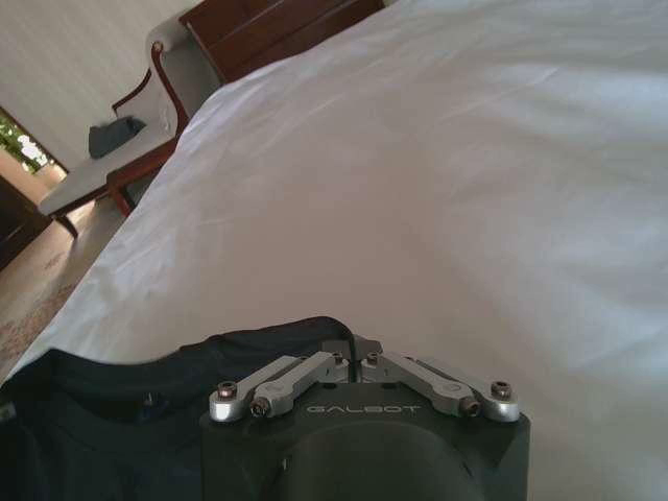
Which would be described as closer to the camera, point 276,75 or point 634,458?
point 634,458

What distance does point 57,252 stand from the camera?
11.461ft

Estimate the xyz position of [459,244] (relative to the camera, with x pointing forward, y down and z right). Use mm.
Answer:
(346, -8, 111)

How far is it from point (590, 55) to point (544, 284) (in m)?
0.301

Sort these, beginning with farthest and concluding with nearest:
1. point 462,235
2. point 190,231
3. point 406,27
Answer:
point 406,27, point 190,231, point 462,235

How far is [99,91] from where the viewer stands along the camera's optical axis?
132.77 inches

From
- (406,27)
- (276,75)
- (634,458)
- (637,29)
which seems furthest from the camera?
(276,75)

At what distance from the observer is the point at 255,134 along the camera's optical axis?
32.31 inches

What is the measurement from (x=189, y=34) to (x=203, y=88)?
0.337 m

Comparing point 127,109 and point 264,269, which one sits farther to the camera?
point 127,109

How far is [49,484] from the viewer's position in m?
0.252

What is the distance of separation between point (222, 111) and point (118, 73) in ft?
9.117

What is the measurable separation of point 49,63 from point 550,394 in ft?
13.691

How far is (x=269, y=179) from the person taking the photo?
63.1 cm

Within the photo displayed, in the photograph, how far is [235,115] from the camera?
1009 millimetres

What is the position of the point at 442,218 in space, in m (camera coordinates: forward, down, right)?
(0.377, -0.033, 0.104)

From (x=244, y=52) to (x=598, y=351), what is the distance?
9.286 feet

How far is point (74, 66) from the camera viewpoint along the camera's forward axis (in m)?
3.257

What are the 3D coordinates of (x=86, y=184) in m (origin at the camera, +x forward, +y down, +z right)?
(3.099, -0.539, -1.853)

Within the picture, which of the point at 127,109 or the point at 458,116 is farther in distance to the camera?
the point at 127,109

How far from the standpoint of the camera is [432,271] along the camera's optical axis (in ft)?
1.115

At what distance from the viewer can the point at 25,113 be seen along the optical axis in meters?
3.583

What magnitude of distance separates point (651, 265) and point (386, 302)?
18.1 centimetres
